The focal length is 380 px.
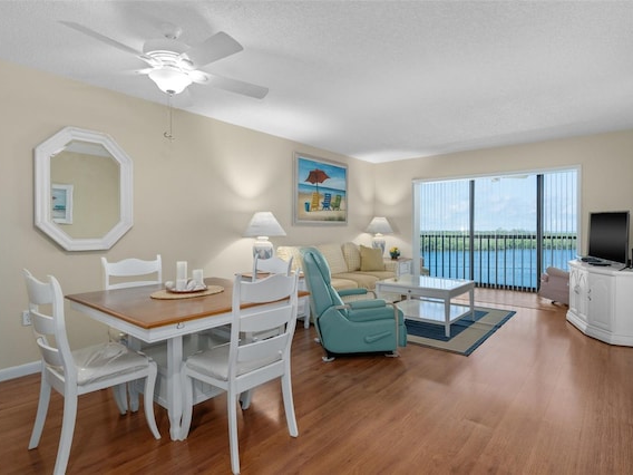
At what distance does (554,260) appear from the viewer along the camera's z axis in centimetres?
677

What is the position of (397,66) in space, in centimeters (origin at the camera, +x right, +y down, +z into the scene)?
(63, -133, 291)

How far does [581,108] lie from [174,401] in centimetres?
459

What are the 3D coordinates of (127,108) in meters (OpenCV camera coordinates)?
(-1.79, -1.22, 3.58)

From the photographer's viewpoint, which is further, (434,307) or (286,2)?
(434,307)

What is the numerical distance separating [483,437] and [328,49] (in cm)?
265

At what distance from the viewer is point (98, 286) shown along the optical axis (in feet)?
11.2

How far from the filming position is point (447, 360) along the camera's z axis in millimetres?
3288

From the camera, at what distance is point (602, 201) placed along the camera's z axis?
4833 millimetres

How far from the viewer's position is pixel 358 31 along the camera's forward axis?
242 cm

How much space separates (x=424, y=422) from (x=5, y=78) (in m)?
3.87

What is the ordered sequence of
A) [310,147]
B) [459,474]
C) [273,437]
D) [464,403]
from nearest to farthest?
[459,474] < [273,437] < [464,403] < [310,147]

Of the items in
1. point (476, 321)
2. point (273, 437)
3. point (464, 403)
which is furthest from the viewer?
point (476, 321)

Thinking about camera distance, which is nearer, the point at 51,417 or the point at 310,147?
the point at 51,417

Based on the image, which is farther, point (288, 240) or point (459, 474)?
point (288, 240)

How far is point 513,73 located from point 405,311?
3043 millimetres

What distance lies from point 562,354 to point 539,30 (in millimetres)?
2741

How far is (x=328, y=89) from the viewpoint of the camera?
3389 millimetres

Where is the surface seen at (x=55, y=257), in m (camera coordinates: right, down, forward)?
(-2.18, 0.16, 3.16)

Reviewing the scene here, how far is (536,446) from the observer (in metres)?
1.99

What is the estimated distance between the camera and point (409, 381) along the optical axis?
2.85 meters

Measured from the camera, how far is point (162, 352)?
2.38 m

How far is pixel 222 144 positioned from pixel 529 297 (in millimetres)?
5500
